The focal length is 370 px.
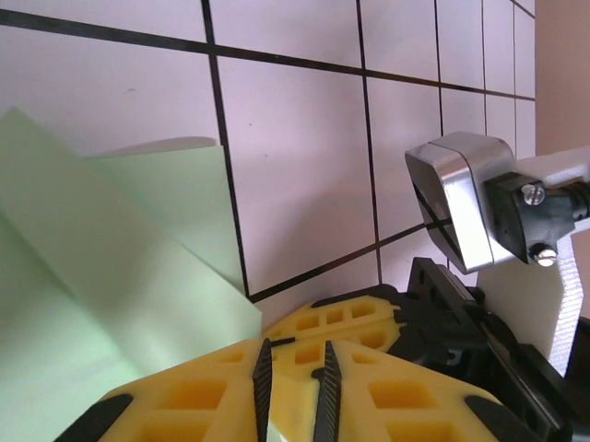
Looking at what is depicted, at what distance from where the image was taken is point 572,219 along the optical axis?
10.7cm

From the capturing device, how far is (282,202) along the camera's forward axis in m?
0.16

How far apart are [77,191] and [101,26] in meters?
0.05

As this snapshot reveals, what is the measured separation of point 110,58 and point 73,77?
0.043 ft

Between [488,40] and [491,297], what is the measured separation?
11.83 inches

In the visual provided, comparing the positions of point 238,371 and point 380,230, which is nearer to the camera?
point 238,371

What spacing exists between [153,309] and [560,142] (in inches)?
24.14

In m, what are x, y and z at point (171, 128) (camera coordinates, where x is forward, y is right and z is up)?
(0.126, -0.042, 0.033)

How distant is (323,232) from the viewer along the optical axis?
0.18m

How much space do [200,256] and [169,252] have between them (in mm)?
13

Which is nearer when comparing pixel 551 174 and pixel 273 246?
pixel 551 174

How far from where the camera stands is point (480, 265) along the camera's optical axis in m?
0.13

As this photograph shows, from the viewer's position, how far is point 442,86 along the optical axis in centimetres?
27.6

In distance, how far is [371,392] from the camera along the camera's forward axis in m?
0.07

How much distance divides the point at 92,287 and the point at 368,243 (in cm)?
14.8

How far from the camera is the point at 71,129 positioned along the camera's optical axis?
0.343 ft

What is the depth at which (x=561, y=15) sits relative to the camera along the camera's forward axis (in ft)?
1.64

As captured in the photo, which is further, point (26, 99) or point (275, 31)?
point (275, 31)

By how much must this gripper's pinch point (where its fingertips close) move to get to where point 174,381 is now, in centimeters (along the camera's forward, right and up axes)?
(-2.4, -2.4, 0.4)

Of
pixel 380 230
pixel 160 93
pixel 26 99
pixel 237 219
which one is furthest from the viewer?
pixel 380 230

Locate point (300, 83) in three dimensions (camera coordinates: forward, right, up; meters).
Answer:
(0.169, 0.004, 0.065)

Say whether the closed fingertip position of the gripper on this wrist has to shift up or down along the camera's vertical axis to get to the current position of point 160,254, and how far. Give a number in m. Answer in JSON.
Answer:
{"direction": "up", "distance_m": 0.023}

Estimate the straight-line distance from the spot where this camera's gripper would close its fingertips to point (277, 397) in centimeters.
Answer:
5.0

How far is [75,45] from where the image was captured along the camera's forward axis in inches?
4.11

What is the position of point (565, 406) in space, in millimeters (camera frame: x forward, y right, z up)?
(102, 77, -52)

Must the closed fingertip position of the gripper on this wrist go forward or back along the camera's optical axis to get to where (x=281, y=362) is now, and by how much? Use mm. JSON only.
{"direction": "forward", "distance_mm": 42}

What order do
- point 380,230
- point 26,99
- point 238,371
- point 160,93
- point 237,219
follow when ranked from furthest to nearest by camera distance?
point 380,230 → point 237,219 → point 160,93 → point 26,99 → point 238,371
